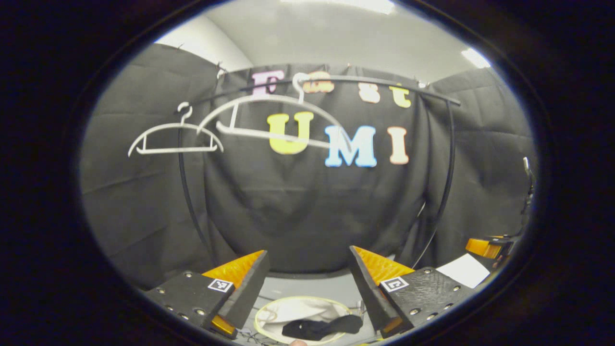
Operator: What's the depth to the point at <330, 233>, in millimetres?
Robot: approx. 970 millimetres
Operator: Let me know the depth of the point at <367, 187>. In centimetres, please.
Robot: approx. 93.9 centimetres
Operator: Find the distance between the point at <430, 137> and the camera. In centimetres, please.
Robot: approx. 83.5 centimetres
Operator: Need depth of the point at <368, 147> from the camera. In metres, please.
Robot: approx. 0.881 metres
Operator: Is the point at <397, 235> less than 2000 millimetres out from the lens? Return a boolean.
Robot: true
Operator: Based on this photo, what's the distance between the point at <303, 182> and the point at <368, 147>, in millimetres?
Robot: approx. 472 millimetres
